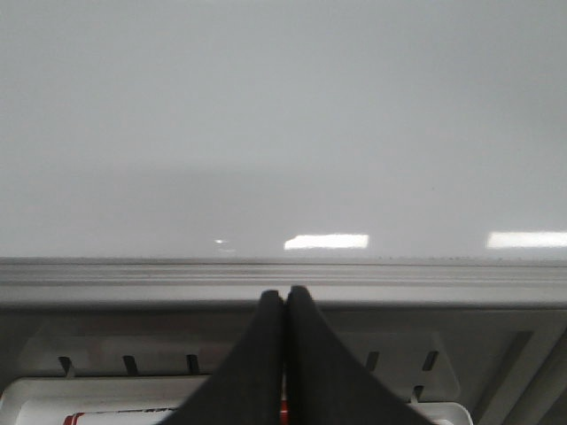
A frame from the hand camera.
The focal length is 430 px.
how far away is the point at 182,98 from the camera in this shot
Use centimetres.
About 19.1 cm
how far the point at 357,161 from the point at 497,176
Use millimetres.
About 65 mm
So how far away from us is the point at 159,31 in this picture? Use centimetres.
About 19.2 cm
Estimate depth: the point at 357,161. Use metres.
About 0.197 m
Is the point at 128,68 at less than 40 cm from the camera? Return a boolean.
True
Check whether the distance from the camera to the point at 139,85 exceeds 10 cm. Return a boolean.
True
